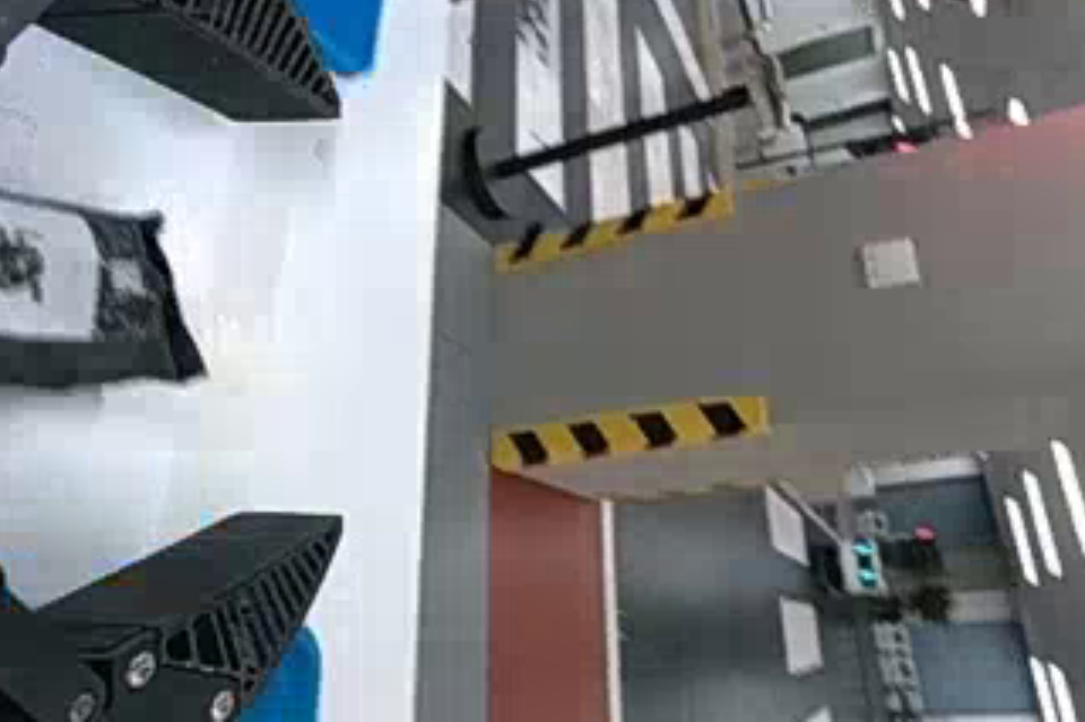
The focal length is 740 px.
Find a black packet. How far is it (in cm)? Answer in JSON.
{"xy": [86, 323], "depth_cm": 30.8}
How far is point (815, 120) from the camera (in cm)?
1003.5
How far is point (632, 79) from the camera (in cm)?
474.8
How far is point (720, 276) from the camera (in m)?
2.038
